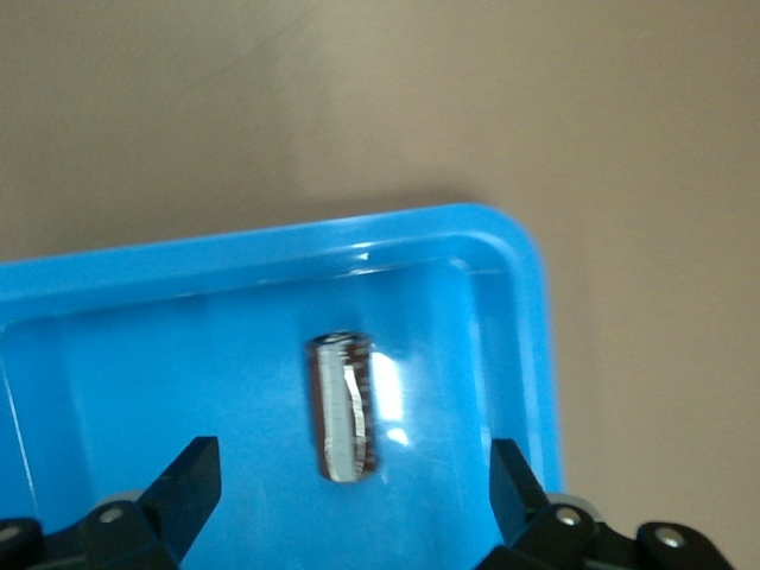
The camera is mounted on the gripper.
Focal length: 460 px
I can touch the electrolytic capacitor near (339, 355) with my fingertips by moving 0.3 inches left, 1.3 inches up and 1.3 inches forward.
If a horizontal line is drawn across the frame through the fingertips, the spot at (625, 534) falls below it.
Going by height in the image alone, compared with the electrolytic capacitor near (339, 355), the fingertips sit lower.
